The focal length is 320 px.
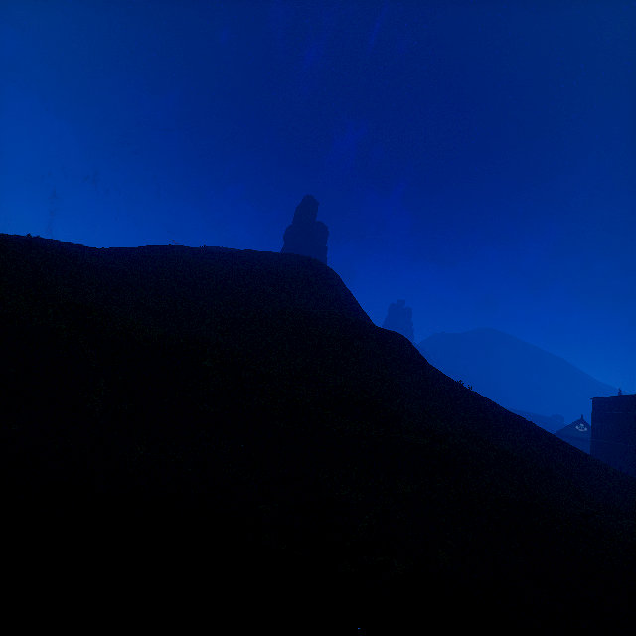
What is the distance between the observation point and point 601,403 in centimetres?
4675

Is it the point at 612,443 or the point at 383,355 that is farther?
the point at 612,443

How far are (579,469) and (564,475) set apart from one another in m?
3.67

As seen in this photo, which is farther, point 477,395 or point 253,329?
point 477,395

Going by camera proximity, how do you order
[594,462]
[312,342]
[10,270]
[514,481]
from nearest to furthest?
[10,270] → [514,481] → [312,342] → [594,462]

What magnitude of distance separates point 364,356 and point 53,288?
64.9ft

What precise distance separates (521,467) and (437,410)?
279 inches

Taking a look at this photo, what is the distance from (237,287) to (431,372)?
20.7 meters

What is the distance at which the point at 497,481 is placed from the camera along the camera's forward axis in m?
16.8

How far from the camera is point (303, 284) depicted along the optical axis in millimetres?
40156

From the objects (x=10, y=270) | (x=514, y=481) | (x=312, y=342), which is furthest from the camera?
(x=312, y=342)

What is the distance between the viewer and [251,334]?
2295cm

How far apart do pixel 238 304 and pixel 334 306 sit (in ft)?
48.2

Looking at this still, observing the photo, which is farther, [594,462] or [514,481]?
[594,462]

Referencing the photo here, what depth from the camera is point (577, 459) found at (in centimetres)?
2623

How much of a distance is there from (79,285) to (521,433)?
36.4 metres

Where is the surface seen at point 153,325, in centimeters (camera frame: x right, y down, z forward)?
(-975, 44, 1886)

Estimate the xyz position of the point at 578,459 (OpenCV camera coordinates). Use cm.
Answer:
(2155, 1170, 2627)

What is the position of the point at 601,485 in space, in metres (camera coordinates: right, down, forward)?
(20.35, 12.01, 22.81)

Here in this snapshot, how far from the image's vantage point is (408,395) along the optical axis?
2678cm

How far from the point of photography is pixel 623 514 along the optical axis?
1881 cm

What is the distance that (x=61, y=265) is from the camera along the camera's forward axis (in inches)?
835

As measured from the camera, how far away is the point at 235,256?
141 ft
